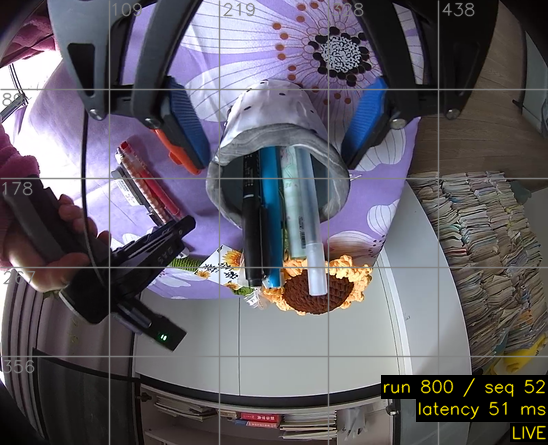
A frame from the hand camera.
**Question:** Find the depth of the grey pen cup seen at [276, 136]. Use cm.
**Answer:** 7.4 cm

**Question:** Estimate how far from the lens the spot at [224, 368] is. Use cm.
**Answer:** 57.6 cm

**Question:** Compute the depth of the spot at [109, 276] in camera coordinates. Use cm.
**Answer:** 12.5 cm

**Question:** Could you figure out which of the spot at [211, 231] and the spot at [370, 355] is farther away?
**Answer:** the spot at [370, 355]

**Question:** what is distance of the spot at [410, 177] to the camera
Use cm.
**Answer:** 84.0 cm

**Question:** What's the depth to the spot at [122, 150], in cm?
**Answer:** 16.1 cm

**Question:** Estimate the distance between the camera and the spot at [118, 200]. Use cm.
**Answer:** 22.8 cm

